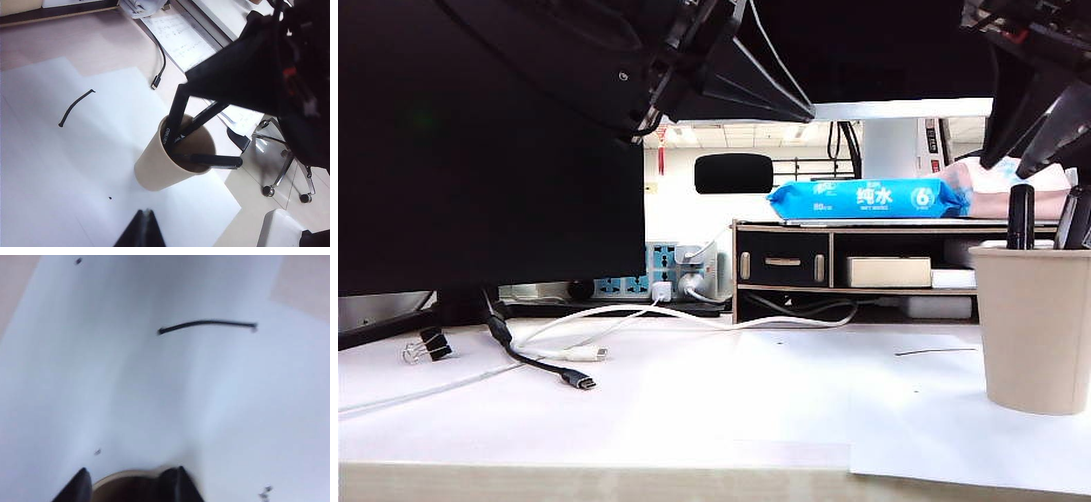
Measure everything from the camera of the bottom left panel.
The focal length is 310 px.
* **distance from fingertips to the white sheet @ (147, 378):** 16.2 centimetres.
